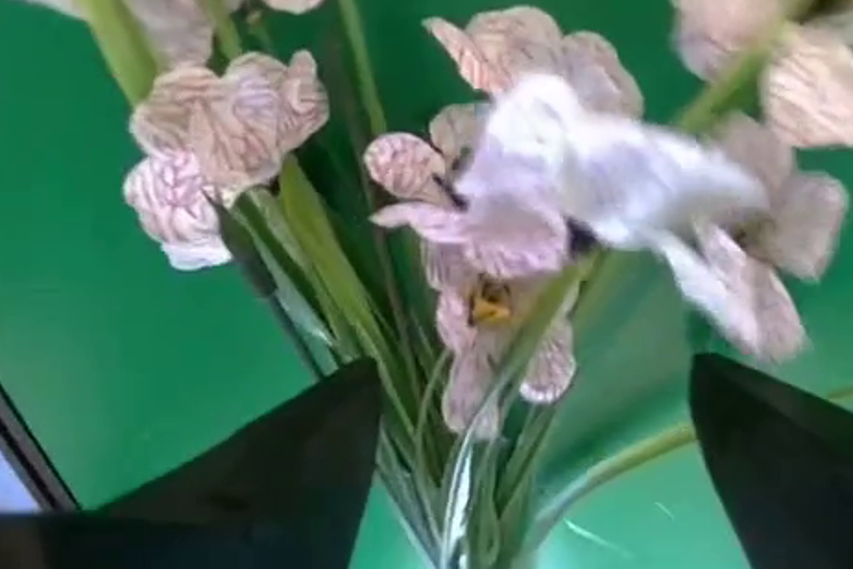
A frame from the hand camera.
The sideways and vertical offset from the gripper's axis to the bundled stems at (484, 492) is 8 mm to the left and 26 mm down.
